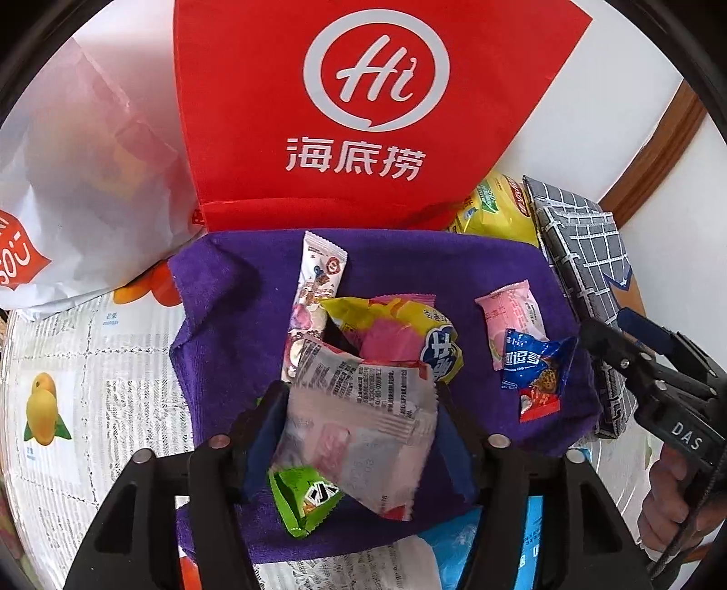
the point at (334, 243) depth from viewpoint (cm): 20.4
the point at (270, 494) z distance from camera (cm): 12.3
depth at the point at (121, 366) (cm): 15.0
